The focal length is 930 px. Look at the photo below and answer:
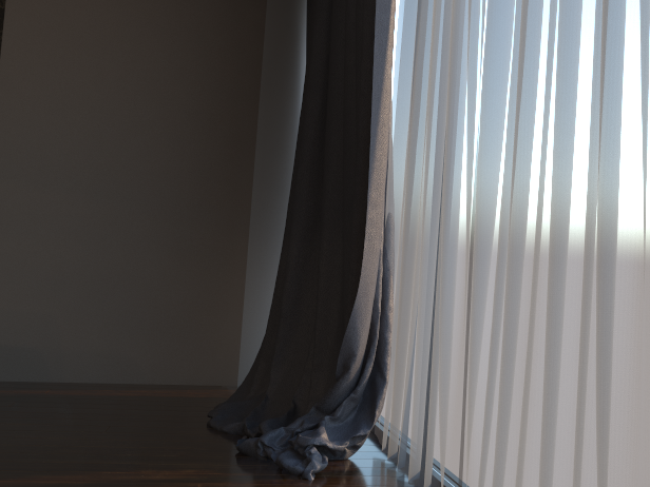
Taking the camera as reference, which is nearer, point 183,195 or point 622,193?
point 622,193

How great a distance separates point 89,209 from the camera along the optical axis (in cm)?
513

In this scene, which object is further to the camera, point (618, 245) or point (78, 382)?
point (78, 382)

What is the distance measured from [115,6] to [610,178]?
3.91 metres

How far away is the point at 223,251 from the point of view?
524 cm

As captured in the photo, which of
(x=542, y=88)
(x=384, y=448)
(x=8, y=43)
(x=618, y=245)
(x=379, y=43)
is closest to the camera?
(x=618, y=245)

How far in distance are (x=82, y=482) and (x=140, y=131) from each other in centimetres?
248

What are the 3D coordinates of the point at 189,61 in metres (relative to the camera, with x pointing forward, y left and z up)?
(5.20, 0.74, 1.01)

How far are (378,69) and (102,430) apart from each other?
72.1 inches

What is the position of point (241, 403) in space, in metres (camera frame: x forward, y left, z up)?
(4.29, 0.37, -0.71)

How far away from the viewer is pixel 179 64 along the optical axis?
5197 millimetres

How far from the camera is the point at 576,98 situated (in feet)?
6.71

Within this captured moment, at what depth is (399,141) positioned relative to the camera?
362 centimetres

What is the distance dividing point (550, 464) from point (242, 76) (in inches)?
143

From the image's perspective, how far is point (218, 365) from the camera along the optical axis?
5.24 m

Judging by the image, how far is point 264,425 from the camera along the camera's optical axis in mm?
3752

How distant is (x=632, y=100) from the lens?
71.3 inches

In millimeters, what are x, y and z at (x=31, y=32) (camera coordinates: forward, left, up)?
(5082, 1535, 1121)

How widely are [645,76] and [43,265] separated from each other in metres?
3.98

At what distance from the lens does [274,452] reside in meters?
3.46

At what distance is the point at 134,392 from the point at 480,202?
9.32 feet

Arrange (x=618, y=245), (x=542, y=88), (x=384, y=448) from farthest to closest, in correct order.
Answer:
(x=384, y=448) > (x=542, y=88) > (x=618, y=245)
